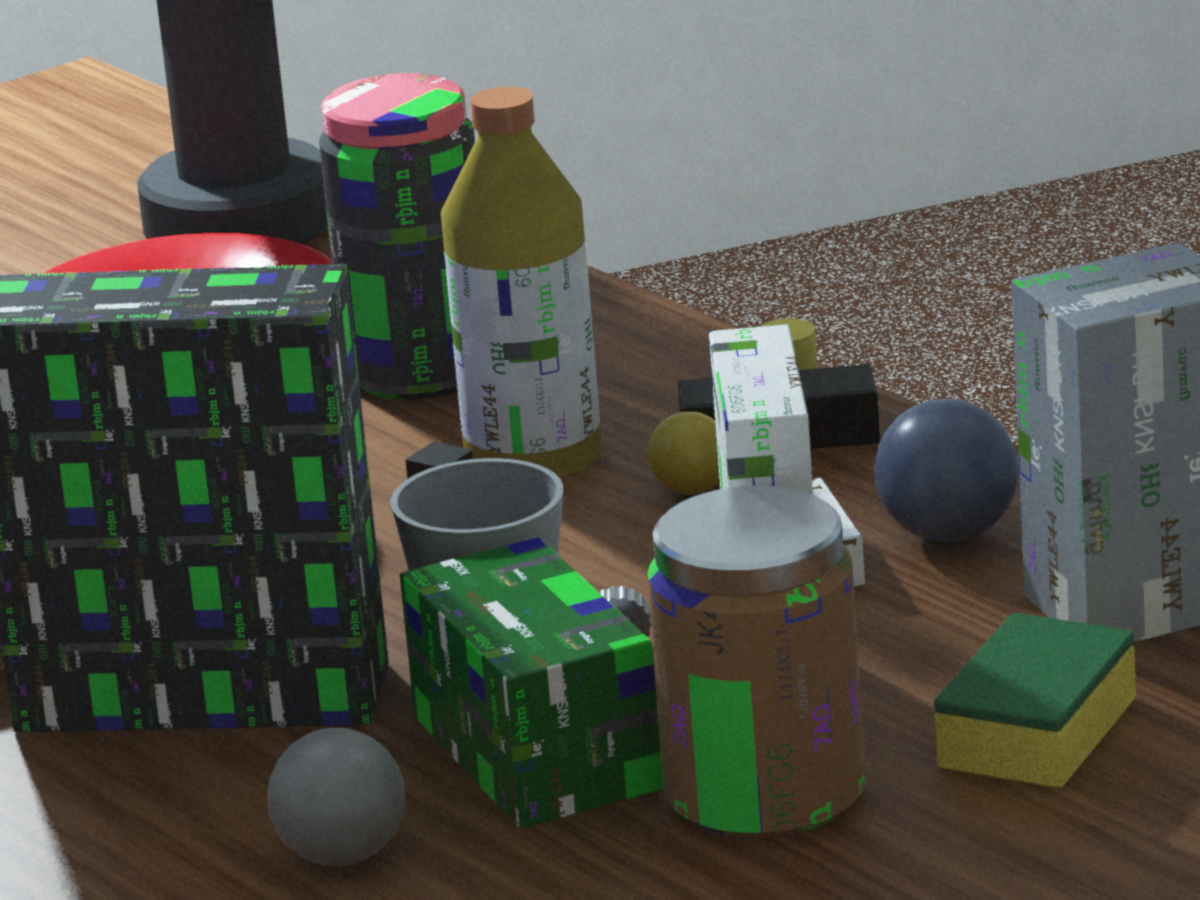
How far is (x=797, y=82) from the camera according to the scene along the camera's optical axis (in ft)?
16.078

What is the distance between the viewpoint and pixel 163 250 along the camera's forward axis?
253.4cm

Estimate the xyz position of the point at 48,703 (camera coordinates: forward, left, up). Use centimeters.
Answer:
(205.9, 24.4, -11.2)

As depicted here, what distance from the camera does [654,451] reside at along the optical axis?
7.304 feet

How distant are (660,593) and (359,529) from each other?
0.611ft

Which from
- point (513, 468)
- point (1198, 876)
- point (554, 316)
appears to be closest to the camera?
point (1198, 876)

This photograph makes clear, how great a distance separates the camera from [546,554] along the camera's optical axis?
202.8 cm

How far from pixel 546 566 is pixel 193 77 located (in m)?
0.619

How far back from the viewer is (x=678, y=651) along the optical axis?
6.244 ft

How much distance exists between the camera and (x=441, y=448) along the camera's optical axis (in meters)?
2.256

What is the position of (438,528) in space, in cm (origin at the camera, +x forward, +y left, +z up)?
(204.2, 7.1, -3.4)

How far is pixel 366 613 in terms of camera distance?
80.53 inches

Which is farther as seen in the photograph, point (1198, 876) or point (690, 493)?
point (690, 493)

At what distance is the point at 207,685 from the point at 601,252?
286.9 centimetres

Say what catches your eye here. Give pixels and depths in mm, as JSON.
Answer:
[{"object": "jar", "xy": [395, 223], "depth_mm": 2325}, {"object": "ball", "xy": [336, 797], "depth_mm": 1902}]

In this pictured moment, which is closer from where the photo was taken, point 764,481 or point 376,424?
point 764,481

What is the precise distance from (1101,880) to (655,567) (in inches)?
8.74

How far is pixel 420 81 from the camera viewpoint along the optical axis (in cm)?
235.6
